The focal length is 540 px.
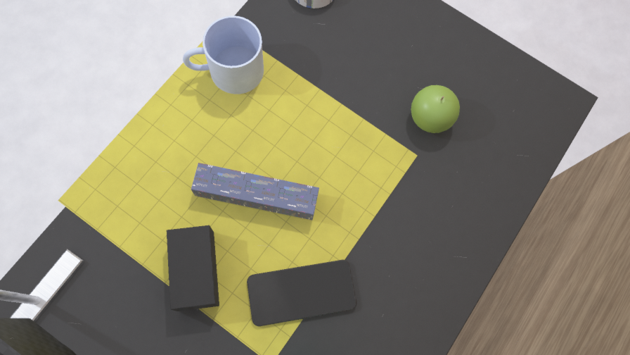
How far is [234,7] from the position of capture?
71.01 inches

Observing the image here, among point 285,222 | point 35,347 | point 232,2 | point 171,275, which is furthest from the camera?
point 232,2

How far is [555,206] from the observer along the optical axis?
3.572 feet

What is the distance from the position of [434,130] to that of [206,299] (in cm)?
43.4

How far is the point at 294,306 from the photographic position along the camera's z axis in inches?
31.02

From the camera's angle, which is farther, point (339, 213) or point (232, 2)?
point (232, 2)

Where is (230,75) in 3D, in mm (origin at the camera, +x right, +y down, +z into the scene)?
(-131, -157, 828)

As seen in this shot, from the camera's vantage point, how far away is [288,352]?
2.553ft

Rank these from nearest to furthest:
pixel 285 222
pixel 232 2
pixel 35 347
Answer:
pixel 35 347 < pixel 285 222 < pixel 232 2

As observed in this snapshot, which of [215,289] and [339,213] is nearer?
[215,289]

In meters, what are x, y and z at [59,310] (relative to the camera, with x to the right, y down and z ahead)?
(-0.371, 0.193, 0.777)

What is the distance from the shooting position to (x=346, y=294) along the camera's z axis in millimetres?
797

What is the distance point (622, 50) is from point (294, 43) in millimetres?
1442

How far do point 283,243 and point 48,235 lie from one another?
0.355m

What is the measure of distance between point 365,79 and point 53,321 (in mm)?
612

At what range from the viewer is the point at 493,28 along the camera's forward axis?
1.838 m

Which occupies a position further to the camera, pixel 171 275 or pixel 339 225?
pixel 339 225

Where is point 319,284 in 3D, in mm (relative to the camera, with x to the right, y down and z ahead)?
(7, 160, 799)

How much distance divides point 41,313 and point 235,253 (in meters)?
0.288

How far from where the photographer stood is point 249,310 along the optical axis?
2.594 feet

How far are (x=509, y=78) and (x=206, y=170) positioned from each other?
21.27 inches

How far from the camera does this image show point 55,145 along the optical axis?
1630mm

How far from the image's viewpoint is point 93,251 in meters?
0.804
